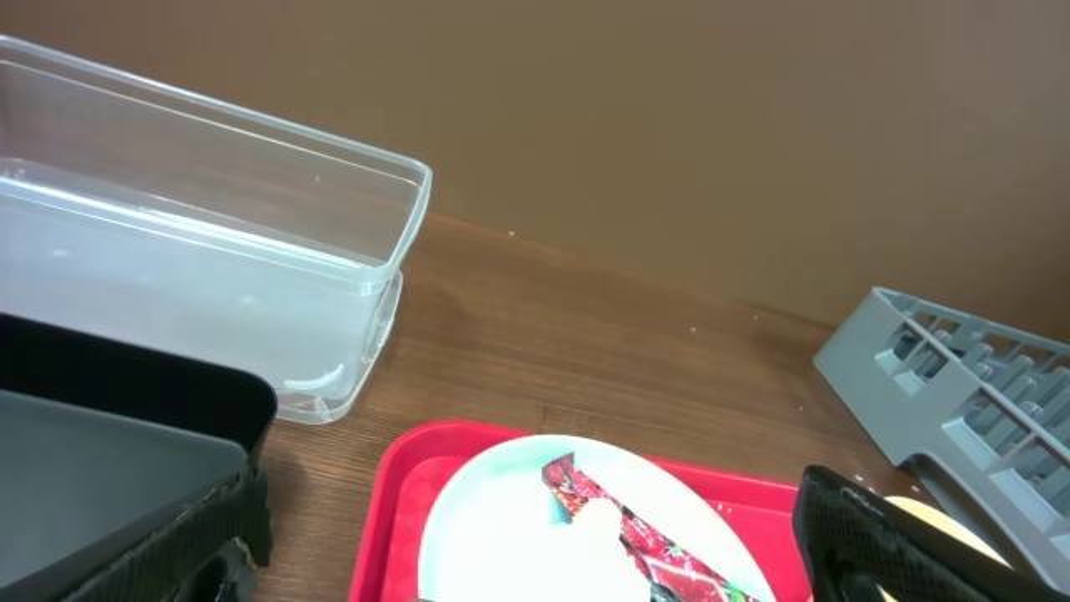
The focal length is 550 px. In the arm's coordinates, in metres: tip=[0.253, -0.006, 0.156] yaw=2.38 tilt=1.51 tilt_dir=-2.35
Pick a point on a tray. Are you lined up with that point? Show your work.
Tray: at (432, 450)
Spot straight below the gripper: below the image
Error right in the image: about -0.007 m
Error up in the image: about 0.159 m
Image right, in the arm's axes = (cos(yaw), sin(yaw)) = (cos(2.38), sin(2.38)) = (-0.724, 0.690)
Image up, in the arm's axes = (-sin(yaw), cos(yaw)) = (-0.690, -0.724)
Move = error right * image right + error up * image up = -0.007 * (-0.724, 0.690) + 0.159 * (-0.690, -0.724) = (-0.105, -0.120) m
New position = tip + move = (0.253, -0.006) + (-0.105, -0.120) = (0.148, -0.126) m
Distance to move = sqrt((-0.105)^2 + (-0.120)^2) = 0.159 m
Lined up (within 0.02 m)? 0.159 >= 0.02, so no
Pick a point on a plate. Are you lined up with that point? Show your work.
Plate: at (495, 510)
Spot straight below the gripper: below the image
Error right in the image: about 0.031 m
Error up in the image: about 0.125 m
Image right, in the arm's axes = (cos(yaw), sin(yaw)) = (cos(2.38), sin(2.38)) = (-0.724, 0.690)
Image up, in the arm's axes = (-sin(yaw), cos(yaw)) = (-0.690, -0.724)
Move = error right * image right + error up * image up = 0.031 * (-0.724, 0.690) + 0.125 * (-0.690, -0.724) = (-0.109, -0.069) m
New position = tip + move = (0.253, -0.006) + (-0.109, -0.069) = (0.144, -0.075) m
Distance to move = sqrt((-0.109)^2 + (-0.069)^2) = 0.129 m
Lined up (within 0.02 m)? 0.129 >= 0.02, so no
